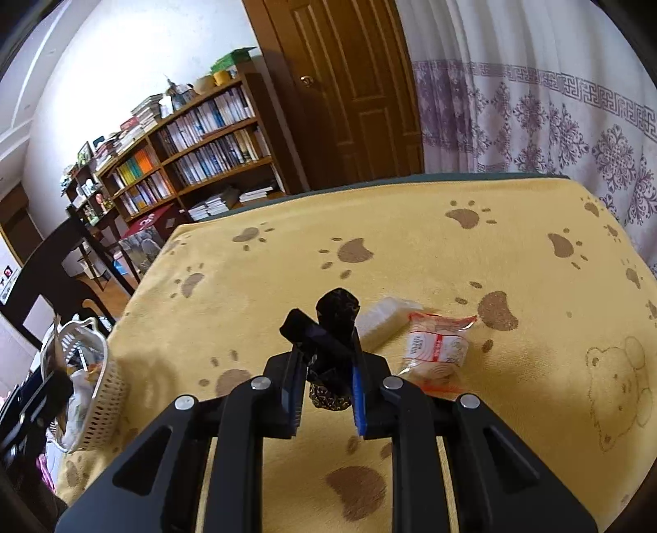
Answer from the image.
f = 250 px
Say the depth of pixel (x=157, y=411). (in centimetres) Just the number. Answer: 19.1
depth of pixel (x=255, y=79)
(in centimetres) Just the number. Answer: 107.4
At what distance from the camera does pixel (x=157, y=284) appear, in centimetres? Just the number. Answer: 33.1
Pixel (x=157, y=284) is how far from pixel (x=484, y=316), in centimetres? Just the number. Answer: 42.6
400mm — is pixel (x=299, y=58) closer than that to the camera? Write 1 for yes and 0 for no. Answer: 0
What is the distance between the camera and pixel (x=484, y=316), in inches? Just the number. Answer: 7.2
